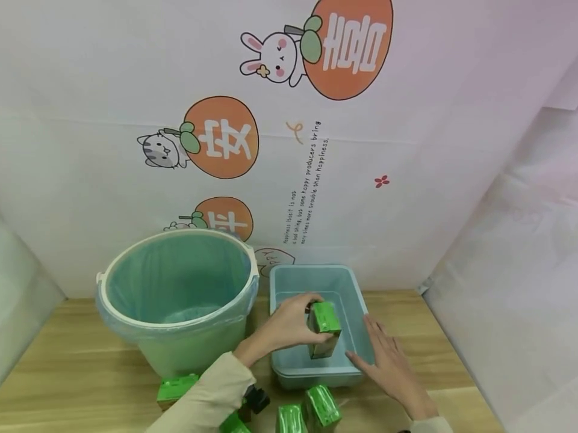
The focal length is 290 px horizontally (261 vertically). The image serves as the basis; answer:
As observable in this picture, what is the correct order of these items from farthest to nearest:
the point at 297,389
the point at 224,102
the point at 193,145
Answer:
the point at 297,389 → the point at 193,145 → the point at 224,102

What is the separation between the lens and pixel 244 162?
1.680 feet

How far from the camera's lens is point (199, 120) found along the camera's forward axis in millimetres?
460

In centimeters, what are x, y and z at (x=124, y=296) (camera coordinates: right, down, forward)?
(-30.1, 16.3, 52.9)

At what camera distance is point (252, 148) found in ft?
1.62

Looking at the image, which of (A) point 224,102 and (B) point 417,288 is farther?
(B) point 417,288

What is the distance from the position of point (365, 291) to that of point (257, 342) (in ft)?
1.77

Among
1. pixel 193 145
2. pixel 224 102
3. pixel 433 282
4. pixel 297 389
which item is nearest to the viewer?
pixel 224 102

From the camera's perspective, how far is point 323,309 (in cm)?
51.8

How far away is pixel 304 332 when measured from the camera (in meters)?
0.45

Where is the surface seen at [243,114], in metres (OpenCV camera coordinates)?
(-0.072, -0.180, 0.453)

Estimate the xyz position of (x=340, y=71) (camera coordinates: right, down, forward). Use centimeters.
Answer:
(7.6, -24.0, 42.4)

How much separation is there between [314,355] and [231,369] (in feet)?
0.60

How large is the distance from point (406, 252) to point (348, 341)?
29.7cm

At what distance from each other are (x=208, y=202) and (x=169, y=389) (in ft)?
1.24

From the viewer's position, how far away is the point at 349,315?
0.72m

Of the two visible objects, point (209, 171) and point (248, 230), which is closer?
point (209, 171)

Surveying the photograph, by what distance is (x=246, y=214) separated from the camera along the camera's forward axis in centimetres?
60.9

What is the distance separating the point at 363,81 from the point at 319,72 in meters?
0.07

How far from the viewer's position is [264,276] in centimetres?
76.6

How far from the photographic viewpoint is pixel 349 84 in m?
0.44

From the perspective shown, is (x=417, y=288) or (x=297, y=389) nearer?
(x=297, y=389)

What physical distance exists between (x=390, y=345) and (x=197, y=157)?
1.770ft
